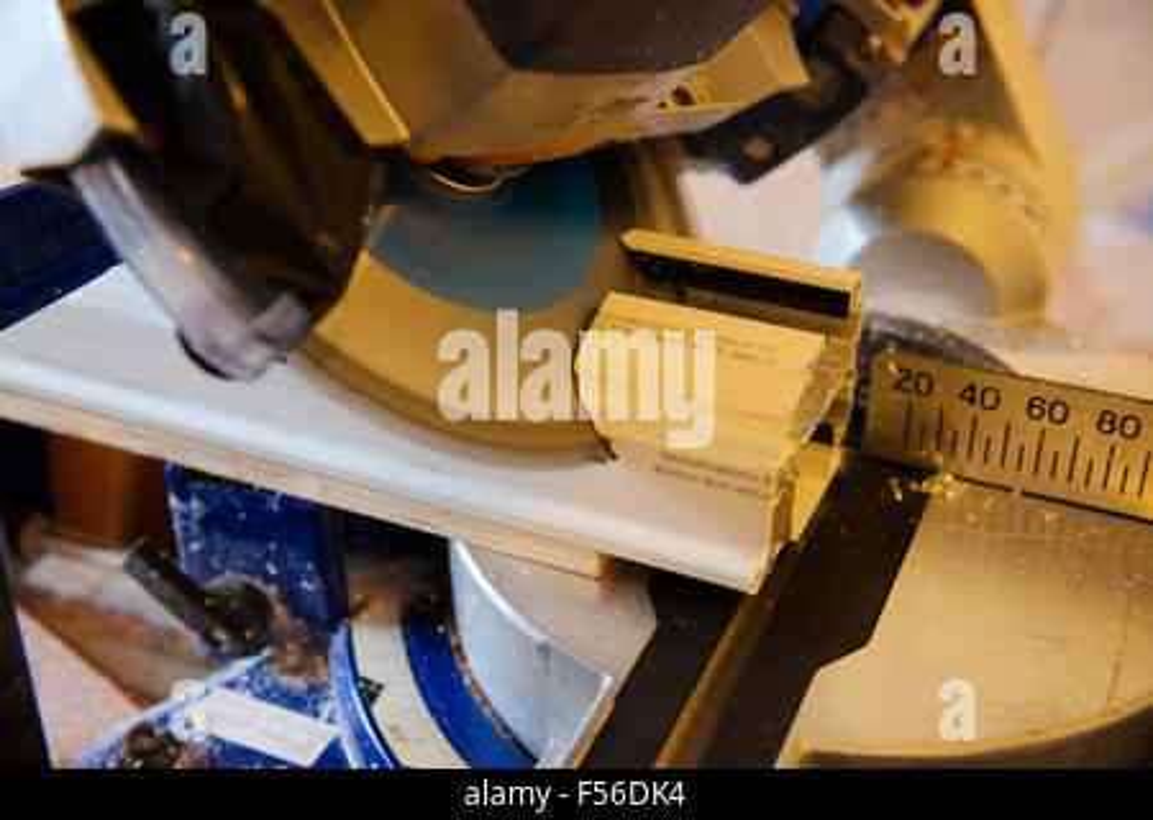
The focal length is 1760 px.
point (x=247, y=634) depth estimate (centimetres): 79.0
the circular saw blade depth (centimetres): 72.8
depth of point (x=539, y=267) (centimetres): 73.6
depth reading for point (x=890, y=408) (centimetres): 73.1
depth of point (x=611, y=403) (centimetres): 65.8
